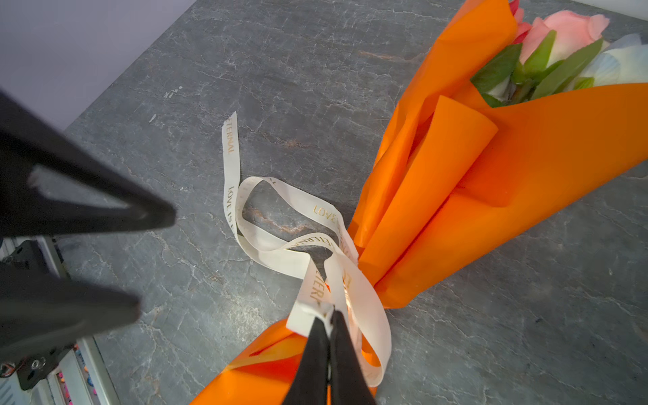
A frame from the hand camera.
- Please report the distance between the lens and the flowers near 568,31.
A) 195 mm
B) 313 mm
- A
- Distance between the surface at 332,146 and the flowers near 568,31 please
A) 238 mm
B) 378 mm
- A
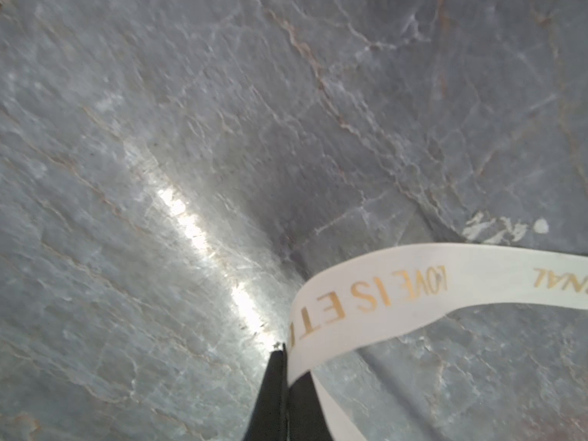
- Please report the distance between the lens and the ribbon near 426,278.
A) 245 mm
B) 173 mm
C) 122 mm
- C
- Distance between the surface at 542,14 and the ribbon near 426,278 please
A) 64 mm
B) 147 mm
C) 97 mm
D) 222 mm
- C
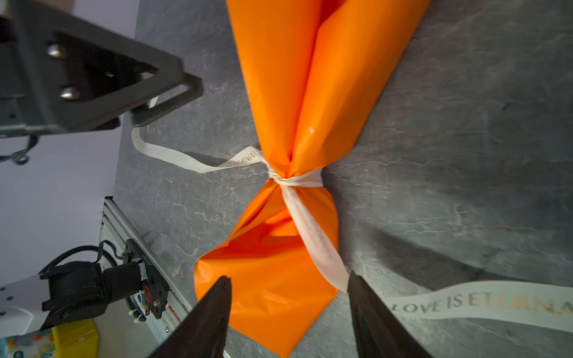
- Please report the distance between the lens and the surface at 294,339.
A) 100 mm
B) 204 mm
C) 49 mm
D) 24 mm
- B
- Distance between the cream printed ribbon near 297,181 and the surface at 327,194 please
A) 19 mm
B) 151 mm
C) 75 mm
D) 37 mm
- D
